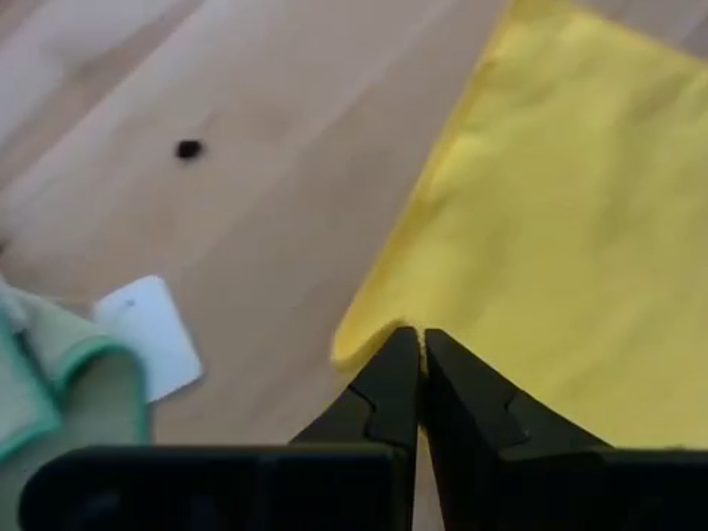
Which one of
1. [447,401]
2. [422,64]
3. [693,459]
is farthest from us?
[422,64]

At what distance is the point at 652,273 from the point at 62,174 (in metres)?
0.27

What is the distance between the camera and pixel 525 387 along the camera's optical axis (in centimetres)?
19.6

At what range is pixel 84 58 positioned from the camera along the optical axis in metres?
0.23

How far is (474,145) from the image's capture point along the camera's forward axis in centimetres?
21.2

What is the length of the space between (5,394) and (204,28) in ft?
0.59

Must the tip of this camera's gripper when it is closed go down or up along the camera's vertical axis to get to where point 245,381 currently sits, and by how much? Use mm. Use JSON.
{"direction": "down", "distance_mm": 29}

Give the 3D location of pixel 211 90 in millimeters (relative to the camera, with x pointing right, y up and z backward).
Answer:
(-66, 81, -227)

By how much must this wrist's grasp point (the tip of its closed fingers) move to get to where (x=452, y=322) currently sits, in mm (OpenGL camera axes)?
(25, -4, -94)

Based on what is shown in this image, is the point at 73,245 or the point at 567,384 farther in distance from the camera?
the point at 73,245

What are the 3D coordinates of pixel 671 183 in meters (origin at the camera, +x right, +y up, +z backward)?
(0.141, 0.036, -0.202)

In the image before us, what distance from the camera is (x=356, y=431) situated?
0.198 ft

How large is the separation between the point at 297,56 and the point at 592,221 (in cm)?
15.5

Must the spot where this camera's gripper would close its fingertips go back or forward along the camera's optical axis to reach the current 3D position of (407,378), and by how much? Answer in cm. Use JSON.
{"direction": "back", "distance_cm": 3.2}

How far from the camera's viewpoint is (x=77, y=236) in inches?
8.74

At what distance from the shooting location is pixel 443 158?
21.3 centimetres

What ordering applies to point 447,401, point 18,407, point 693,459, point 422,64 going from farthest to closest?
point 422,64, point 18,407, point 447,401, point 693,459

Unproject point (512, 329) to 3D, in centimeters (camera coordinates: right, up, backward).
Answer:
(6.8, -2.7, -20.0)

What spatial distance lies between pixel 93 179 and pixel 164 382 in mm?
99

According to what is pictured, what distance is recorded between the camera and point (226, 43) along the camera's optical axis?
0.754ft

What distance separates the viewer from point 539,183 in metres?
0.21

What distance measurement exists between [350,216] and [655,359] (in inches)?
5.68

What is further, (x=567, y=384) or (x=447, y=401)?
(x=567, y=384)

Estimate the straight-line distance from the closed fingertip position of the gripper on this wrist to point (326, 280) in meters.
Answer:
0.11

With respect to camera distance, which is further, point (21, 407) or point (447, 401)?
point (21, 407)

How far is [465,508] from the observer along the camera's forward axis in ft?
0.23

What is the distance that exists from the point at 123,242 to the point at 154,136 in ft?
0.17
